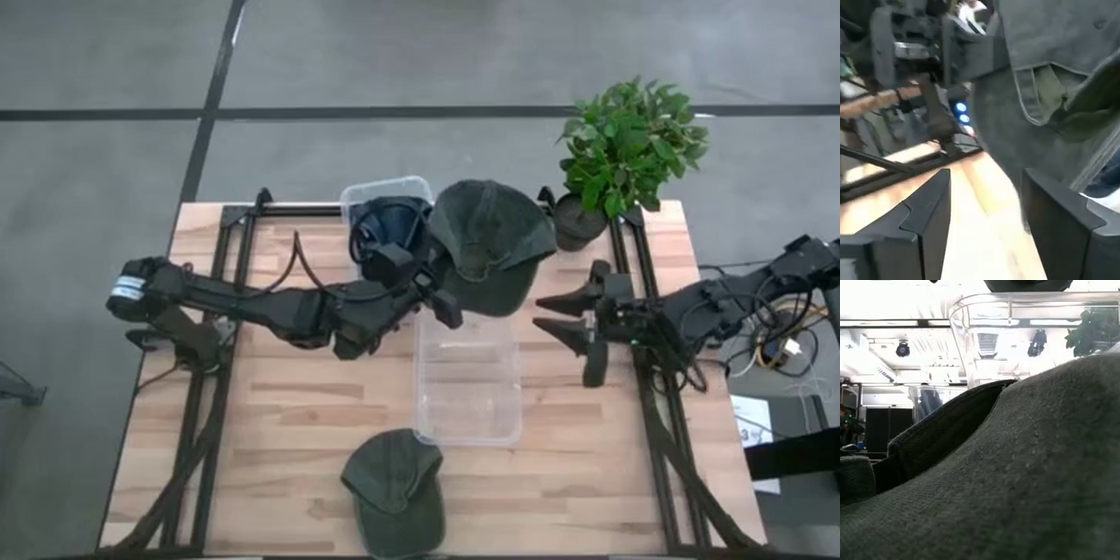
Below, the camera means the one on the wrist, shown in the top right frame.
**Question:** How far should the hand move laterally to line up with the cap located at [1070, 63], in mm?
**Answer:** right: 67

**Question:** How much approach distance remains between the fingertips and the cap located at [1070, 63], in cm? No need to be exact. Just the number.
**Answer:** 10

